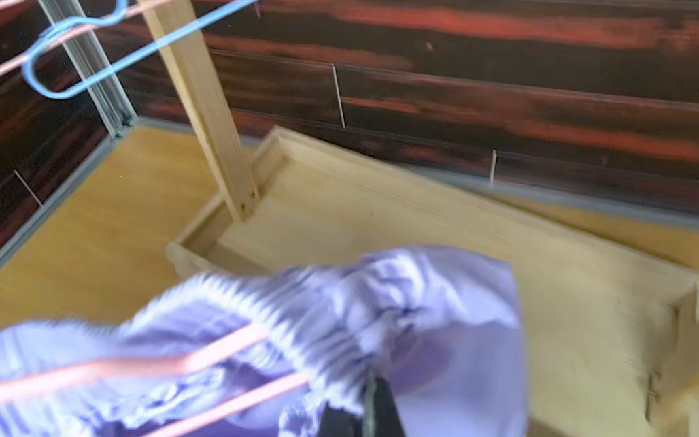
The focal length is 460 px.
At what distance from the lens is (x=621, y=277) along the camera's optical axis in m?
0.519

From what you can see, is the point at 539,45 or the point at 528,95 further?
the point at 528,95

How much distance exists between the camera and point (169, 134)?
2.600ft

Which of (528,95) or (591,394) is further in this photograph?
(528,95)

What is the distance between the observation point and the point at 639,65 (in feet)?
1.541

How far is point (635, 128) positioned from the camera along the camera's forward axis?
529 millimetres

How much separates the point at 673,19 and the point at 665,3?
0.019 meters

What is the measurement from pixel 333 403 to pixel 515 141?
575 millimetres

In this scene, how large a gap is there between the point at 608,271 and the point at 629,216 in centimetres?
11.8

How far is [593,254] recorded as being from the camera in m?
0.526

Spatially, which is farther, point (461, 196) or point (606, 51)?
point (461, 196)

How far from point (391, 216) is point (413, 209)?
1.22 inches

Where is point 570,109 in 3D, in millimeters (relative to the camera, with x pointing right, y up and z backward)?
(266, 124, -539)

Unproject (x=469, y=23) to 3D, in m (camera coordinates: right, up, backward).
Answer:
(0.139, 0.209, -0.499)

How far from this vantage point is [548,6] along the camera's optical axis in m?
0.456

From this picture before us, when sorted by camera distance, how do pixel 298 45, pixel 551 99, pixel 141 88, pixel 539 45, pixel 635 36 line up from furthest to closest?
1. pixel 141 88
2. pixel 298 45
3. pixel 551 99
4. pixel 539 45
5. pixel 635 36

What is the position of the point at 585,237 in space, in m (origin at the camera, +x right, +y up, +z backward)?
(0.268, -0.017, -0.528)

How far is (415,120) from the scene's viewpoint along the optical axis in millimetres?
635

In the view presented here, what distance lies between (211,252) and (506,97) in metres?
0.426

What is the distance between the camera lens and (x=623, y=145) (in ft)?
1.803

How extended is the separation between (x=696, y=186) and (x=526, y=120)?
0.212 metres

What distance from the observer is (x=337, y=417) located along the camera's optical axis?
0.089m

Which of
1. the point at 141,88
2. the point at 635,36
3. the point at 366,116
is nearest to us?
the point at 635,36
